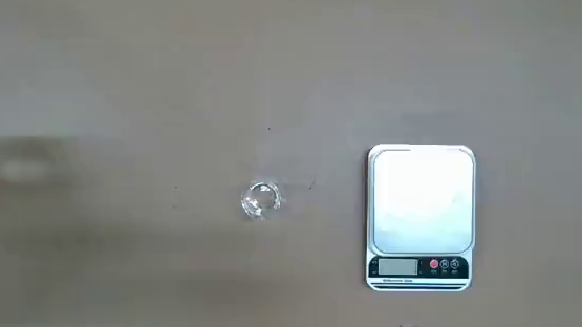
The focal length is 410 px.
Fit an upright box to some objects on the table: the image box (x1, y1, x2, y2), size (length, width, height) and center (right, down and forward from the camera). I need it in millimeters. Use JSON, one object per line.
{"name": "white digital kitchen scale", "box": [366, 145, 476, 291], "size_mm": [200, 143, 30], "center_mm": [175, 75, 551]}

